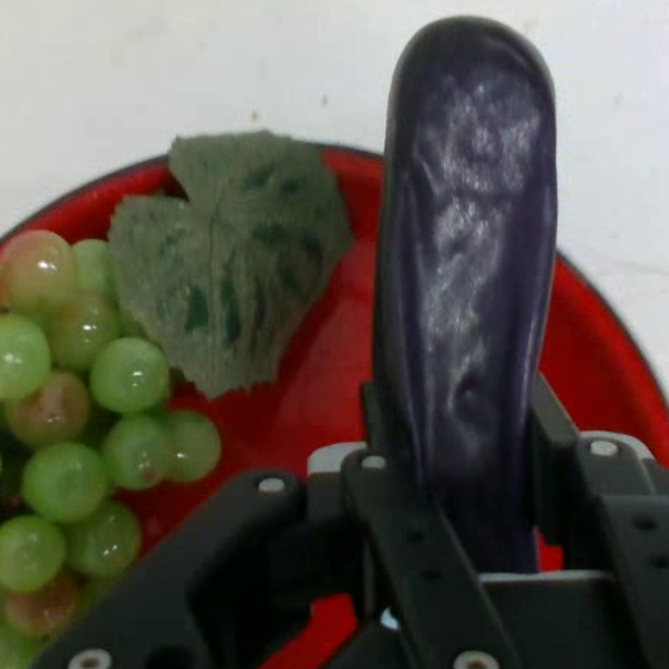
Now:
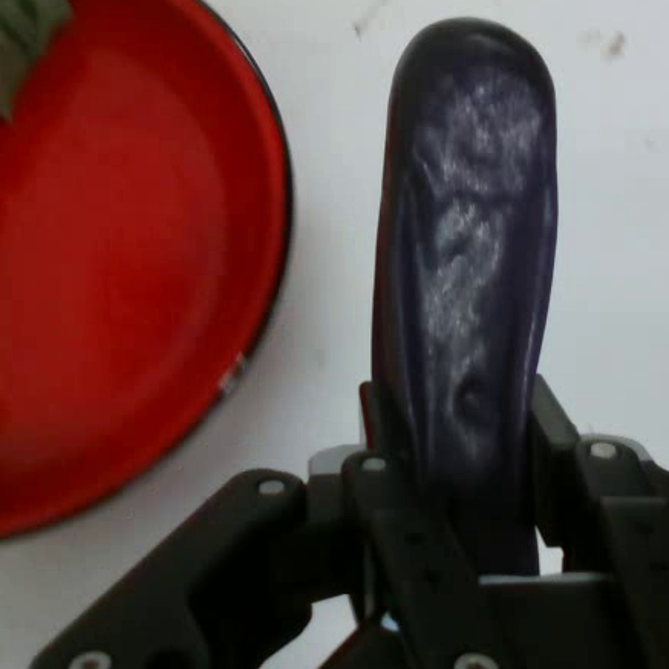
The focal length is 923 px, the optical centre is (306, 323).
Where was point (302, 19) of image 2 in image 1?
[636, 229]
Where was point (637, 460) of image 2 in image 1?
on the gripper
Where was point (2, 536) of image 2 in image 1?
out of view
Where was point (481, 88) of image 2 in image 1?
moved
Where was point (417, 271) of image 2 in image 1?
moved
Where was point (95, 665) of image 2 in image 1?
on the gripper
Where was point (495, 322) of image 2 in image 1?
moved
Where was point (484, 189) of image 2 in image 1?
moved
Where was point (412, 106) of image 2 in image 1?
moved
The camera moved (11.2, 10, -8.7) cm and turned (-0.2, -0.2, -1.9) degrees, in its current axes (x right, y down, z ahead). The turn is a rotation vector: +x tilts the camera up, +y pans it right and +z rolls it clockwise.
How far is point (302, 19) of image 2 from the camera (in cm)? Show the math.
Same point in image 1: (636, 229)
Lens distortion: small
Without the rotation = (636, 229) rotated by (0.2, 0.2, 1.9) degrees = (643, 237)
Parallax in x = 643 - 302 = 341 px
Pixels from centre = 643 - 306 = 337 px
Depth = (focal length * move right - pixels from centre * move ahead) / parallax = (923 * 11.2 - 337 * (-8.7)) / 341 = (10337.6 - (-2931.9)) / 341 = 13269.5 / 341 = 38.9 cm
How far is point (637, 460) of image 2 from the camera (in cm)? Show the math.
Same point in image 1: it moves with the camera, so can't triangulate
Depth by eye: about 14.9 cm
